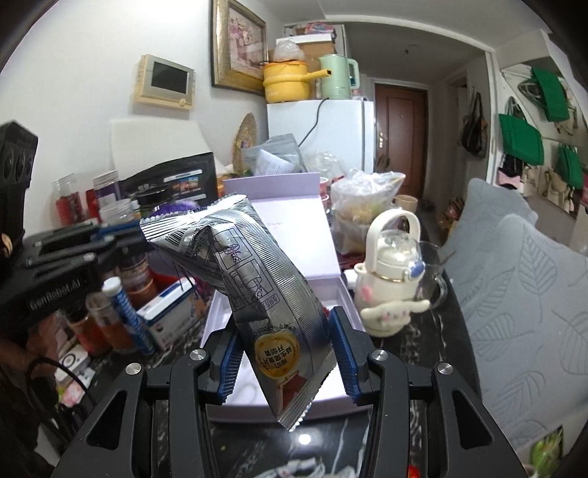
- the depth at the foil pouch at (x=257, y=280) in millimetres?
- That's 88 mm.
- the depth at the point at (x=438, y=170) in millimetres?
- That's 2657 mm.
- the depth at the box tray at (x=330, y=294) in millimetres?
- That's 408 mm.
